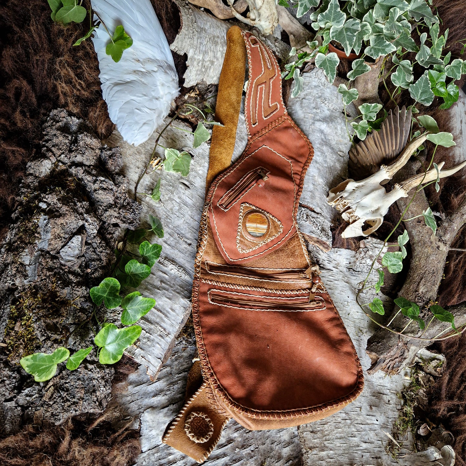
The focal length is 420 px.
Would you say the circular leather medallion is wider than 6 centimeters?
No.
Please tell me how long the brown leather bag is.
46.9 centimeters.
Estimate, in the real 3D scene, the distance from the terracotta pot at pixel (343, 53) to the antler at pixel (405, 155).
17.2 centimeters.
